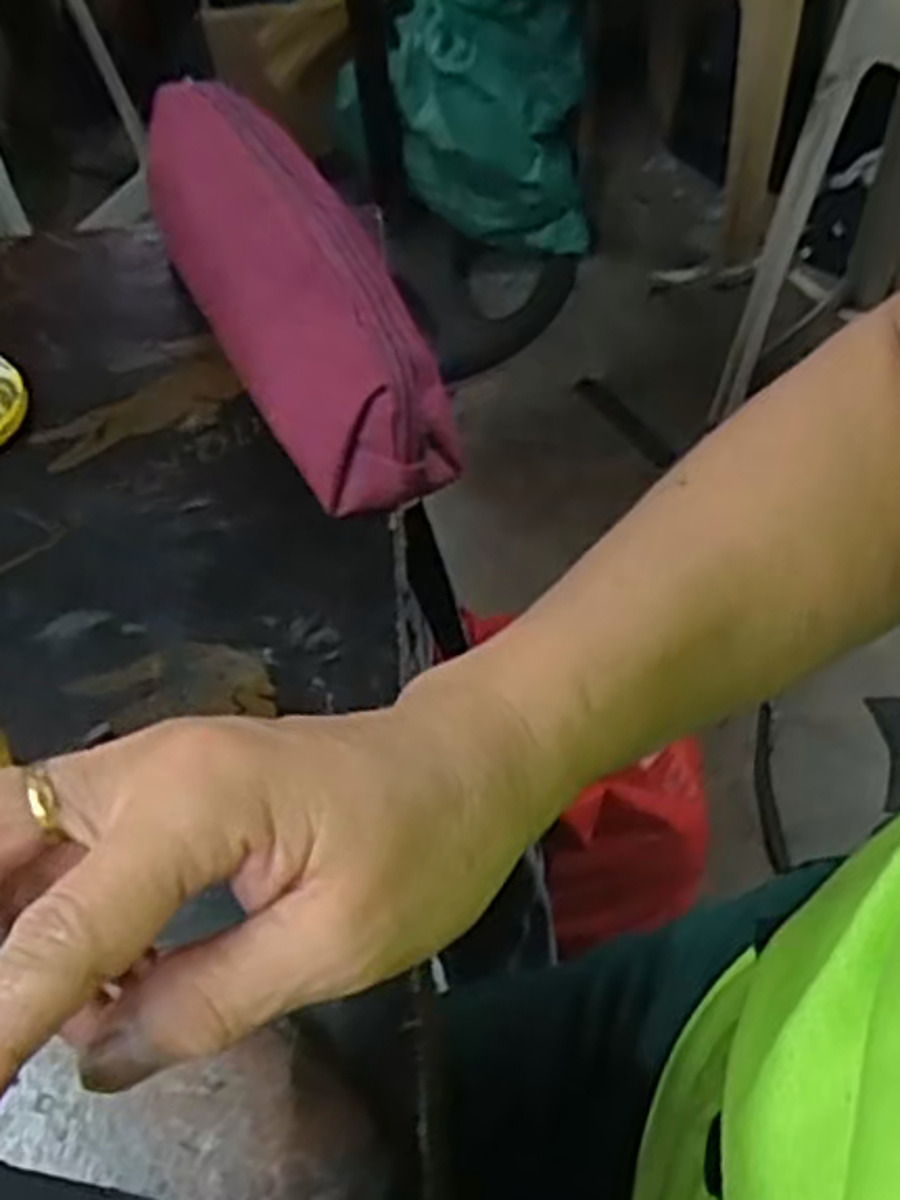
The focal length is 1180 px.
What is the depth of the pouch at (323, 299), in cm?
48.4
